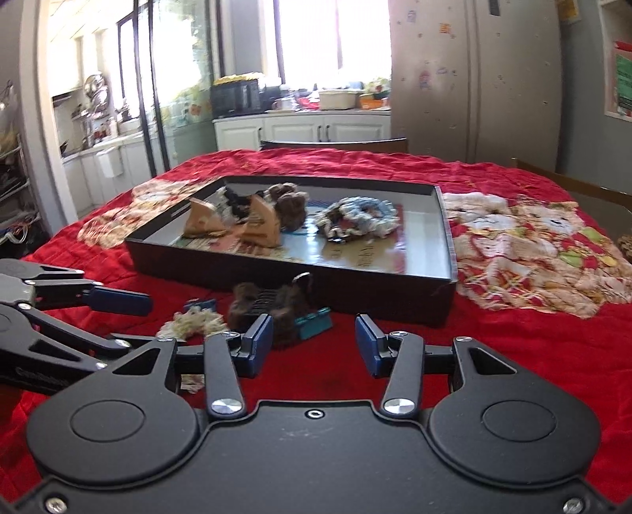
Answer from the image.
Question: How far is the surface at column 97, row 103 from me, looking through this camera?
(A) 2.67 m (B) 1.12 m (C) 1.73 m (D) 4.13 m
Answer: A

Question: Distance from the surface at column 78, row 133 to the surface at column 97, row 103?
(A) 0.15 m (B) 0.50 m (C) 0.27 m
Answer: B

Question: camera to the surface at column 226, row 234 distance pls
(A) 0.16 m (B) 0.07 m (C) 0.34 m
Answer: C

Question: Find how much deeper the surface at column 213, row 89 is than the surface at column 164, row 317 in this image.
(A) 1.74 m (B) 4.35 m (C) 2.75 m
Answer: A

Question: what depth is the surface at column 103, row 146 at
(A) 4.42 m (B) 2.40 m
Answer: B

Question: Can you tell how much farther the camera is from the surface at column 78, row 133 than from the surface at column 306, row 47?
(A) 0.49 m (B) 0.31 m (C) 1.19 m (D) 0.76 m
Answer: D

